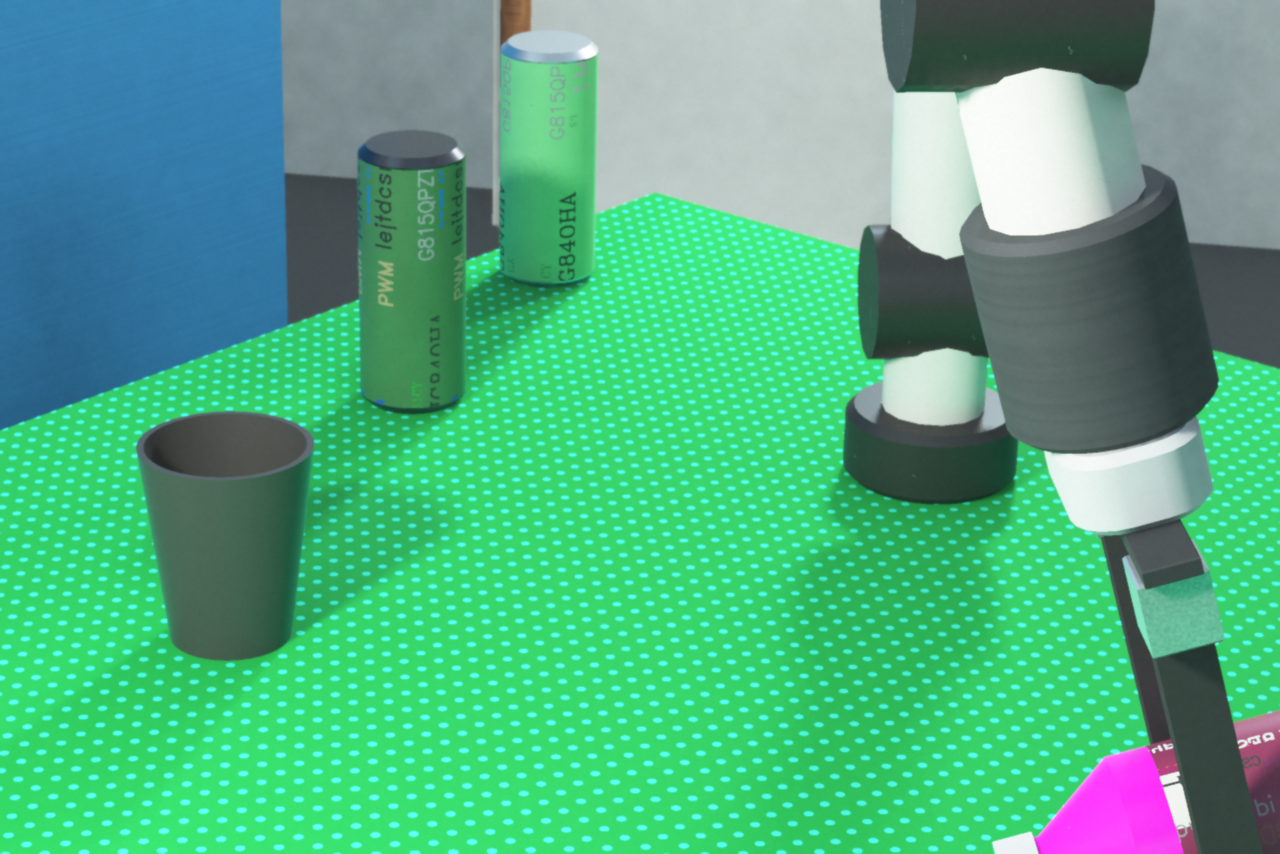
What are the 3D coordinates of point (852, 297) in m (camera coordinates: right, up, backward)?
(0.117, 0.071, -1.784)

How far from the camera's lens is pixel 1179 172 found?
4.655 metres

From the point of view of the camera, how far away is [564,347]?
5.591 ft

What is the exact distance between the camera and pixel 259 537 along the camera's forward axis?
1335 mm

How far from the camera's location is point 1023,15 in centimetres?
91.8

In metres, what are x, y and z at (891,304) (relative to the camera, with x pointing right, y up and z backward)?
(0.116, 0.057, -1.492)

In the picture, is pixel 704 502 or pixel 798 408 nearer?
pixel 704 502

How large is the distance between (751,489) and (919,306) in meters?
0.123

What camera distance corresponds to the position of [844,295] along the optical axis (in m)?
1.787

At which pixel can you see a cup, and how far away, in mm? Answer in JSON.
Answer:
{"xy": [227, 528], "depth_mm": 1328}

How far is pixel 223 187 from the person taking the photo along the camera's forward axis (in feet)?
6.989

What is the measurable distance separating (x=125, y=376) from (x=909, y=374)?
74.6 centimetres

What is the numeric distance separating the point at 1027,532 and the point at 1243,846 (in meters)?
0.499

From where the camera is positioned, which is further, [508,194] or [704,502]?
[508,194]

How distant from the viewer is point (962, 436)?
59.60 inches

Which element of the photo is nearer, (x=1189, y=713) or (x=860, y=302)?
(x=1189, y=713)

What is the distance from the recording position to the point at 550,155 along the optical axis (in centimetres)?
175.4

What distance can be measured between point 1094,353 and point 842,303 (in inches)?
32.30
